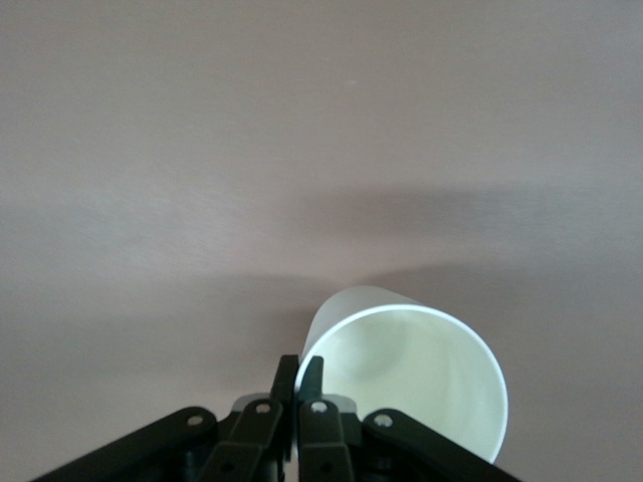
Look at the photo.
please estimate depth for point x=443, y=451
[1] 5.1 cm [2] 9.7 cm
[2] 9.7 cm
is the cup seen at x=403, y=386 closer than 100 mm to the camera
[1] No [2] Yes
[1] No
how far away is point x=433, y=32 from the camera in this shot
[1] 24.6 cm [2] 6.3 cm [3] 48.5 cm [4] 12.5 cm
[1] 24.6 cm
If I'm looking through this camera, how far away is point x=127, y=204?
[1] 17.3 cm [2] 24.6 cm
[2] 24.6 cm
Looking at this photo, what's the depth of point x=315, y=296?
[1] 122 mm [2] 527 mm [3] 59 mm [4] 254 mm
[4] 254 mm
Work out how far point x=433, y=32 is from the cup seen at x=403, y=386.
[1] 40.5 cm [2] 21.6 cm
[2] 21.6 cm
